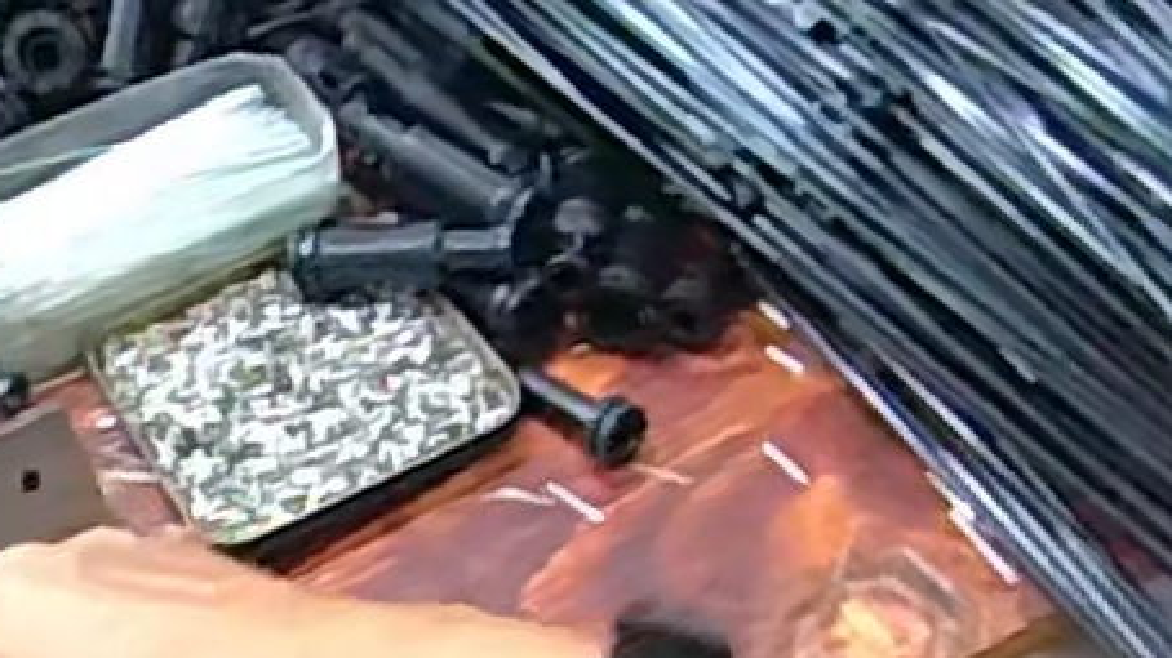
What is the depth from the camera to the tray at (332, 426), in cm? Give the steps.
Edge pixels: (148, 470), (464, 316)
True size across the view ≈ 9.8 cm
Size in the image = √((464 - 148)² + (470 - 316)²) = 352 px
Focal length ≈ 1810 px
Distance = focal length · true size / size in the image = 1810 · 9.8 / 352 = 50.4 cm
